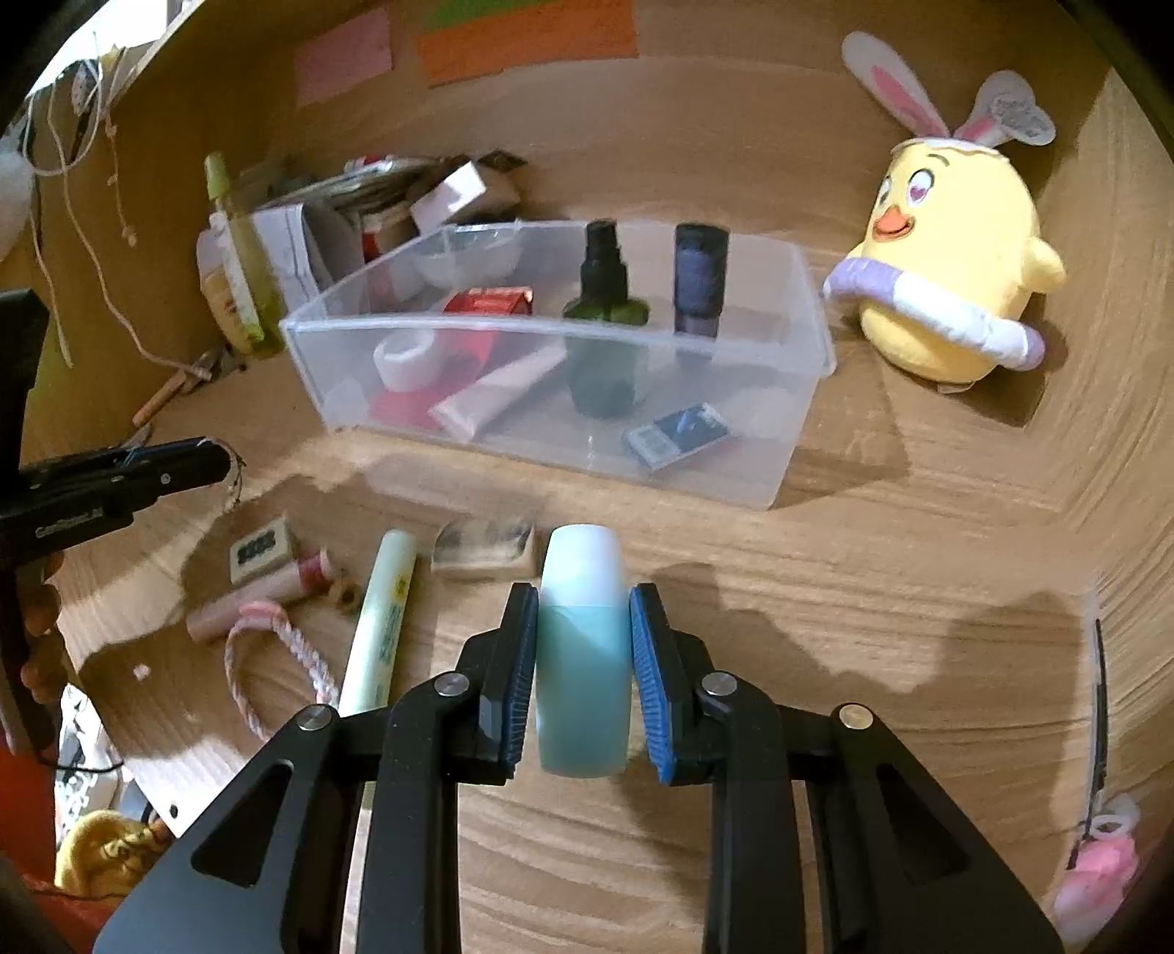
Prompt: Would moving the yellow bunny plush located at <927, 286> a bit to the left, as the camera sees it, bring it sideways closer to the white cap located at <585, 561>?
Response: Yes

Prompt: Suppose a haze effect is added that grows stronger toward the bottom of the picture; which of the white cap located at <585, 561> or the yellow bunny plush located at <927, 286> looks hazier?
Response: The white cap

Prompt: Measured horizontally, which is nearer the right border of the photo: the white cap located at <585, 561> or the yellow bunny plush located at <927, 286>?
Response: The yellow bunny plush

Prompt: Would the lens need a longer focus distance for the white tape roll located at <409, 359> than for the white cap located at <585, 561>?
Response: Yes

Prompt: If a printer prints this photo starting from its top edge, which of the yellow bunny plush located at <927, 286> or the white cap located at <585, 561> gets printed first?
Response: The yellow bunny plush

